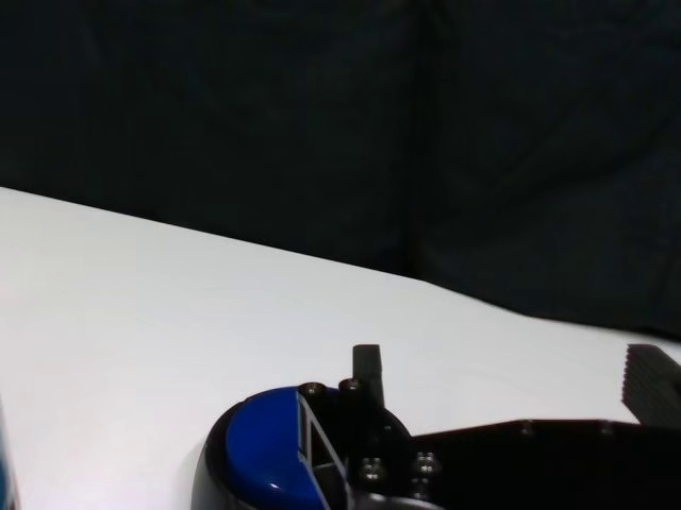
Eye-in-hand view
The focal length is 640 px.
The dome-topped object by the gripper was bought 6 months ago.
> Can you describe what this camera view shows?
A black gripper reaches in from the bottom of the view over a white surface, with one jaw in front of a rounded blue object that has a black surround. Dark fabric fills the background, and a sliver of something else shows at the left edge.
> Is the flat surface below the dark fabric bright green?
No, the surface is white.
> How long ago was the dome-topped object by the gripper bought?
6 months ago
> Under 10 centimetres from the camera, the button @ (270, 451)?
no
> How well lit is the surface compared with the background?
The surface is brightly lit, while the background is very dark.
